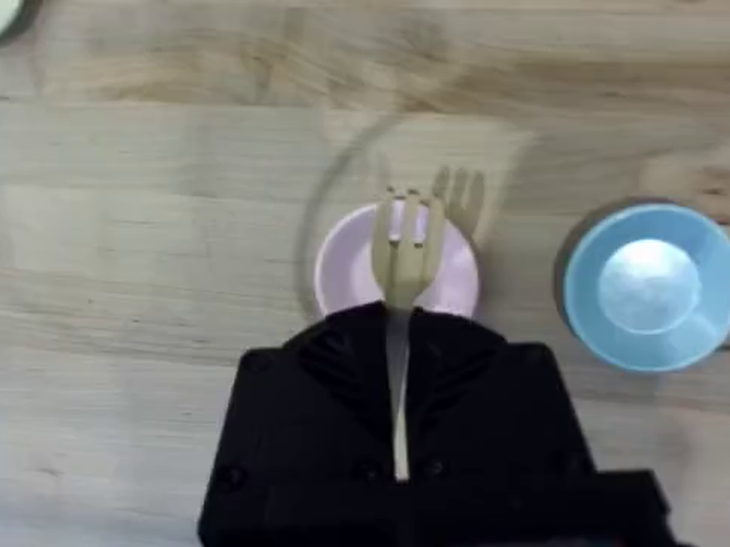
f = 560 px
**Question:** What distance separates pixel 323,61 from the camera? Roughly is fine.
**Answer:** 0.26 m

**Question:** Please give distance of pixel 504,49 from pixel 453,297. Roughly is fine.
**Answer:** 0.12 m

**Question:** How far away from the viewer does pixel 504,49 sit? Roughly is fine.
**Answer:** 0.25 m

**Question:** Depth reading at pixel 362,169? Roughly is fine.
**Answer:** 0.27 m

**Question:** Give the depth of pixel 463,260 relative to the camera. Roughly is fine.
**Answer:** 0.26 m

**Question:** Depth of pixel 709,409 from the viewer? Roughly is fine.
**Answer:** 0.27 m

